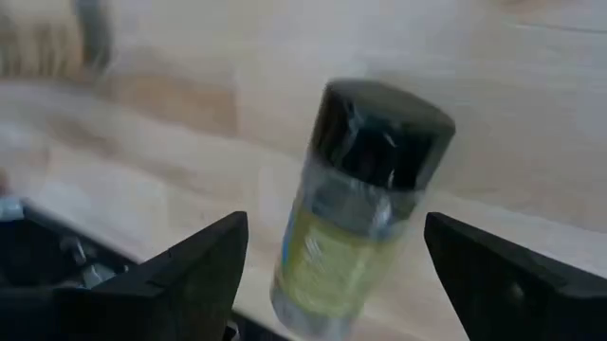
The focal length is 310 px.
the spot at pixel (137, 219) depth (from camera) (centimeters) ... 25.7
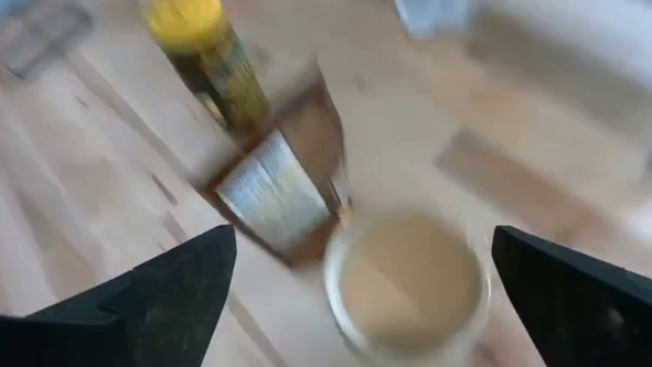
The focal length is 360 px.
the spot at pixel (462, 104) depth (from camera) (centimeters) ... 28.7
